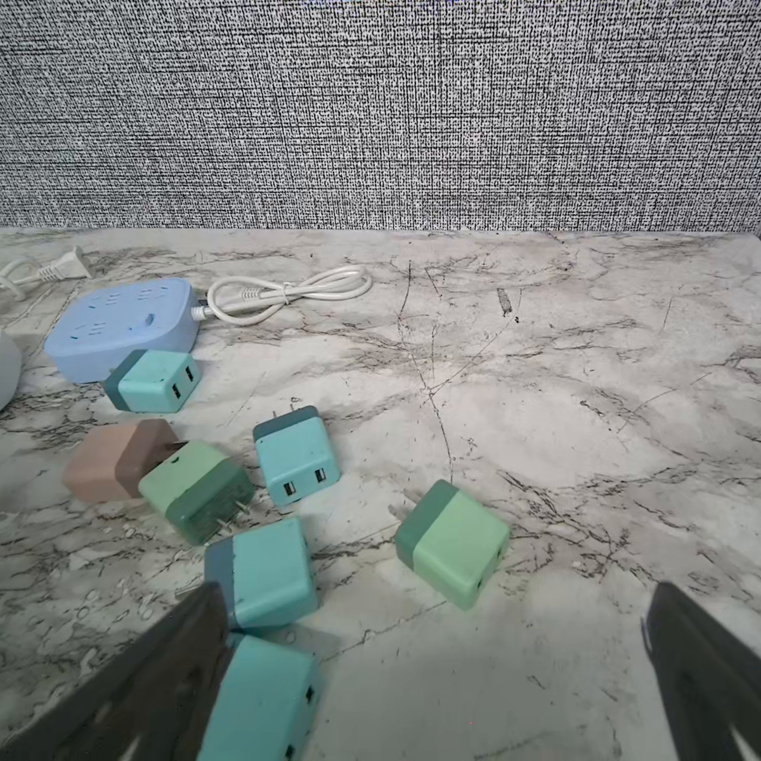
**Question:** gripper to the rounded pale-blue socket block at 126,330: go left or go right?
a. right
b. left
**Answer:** b

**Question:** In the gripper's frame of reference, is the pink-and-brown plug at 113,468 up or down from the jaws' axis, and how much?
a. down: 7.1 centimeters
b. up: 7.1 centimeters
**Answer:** a

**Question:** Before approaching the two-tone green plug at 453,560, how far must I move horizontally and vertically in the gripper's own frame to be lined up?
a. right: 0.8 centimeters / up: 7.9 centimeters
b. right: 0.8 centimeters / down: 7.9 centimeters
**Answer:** b

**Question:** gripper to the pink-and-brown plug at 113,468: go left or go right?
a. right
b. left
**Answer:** b

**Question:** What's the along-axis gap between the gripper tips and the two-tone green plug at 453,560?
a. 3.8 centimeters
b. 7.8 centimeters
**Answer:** b

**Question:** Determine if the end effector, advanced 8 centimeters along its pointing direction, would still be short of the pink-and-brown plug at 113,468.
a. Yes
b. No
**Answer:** a

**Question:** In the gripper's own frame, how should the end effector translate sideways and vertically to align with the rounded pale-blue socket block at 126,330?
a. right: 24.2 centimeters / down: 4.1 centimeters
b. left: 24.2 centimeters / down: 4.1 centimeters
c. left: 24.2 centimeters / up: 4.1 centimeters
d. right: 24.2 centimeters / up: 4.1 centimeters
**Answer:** b

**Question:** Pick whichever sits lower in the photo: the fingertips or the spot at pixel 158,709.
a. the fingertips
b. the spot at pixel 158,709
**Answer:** b

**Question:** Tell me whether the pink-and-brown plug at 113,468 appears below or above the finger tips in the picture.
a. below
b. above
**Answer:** b

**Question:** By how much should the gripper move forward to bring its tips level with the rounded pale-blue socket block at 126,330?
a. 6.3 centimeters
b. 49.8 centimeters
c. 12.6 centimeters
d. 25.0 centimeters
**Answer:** d

